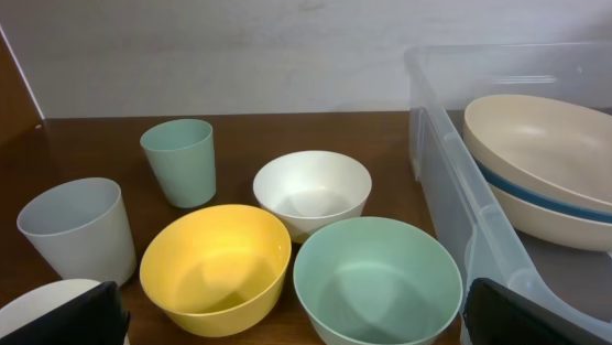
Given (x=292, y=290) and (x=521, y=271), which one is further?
(x=292, y=290)

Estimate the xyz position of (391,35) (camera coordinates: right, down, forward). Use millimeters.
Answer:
(132, -211, 553)

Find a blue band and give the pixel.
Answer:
(542,198)

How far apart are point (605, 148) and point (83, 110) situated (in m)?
0.80

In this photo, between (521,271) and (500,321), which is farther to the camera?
(521,271)

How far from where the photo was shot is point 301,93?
0.61 meters

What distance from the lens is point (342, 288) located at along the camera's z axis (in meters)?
0.30

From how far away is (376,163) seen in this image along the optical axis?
1.569ft

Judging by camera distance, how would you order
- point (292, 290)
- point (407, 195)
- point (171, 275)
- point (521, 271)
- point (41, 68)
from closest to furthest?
point (521, 271)
point (171, 275)
point (292, 290)
point (407, 195)
point (41, 68)

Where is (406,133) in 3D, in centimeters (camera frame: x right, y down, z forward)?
(15.3, -5.9, 54.6)

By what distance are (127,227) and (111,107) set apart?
42.9cm

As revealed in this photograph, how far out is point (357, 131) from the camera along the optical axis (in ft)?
1.84

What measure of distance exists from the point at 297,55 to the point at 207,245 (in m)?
0.38

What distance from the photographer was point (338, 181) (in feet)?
1.34

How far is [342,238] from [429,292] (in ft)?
0.26

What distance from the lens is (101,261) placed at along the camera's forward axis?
289 millimetres

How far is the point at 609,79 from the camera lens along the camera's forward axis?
425 mm

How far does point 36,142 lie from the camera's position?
1.899 feet
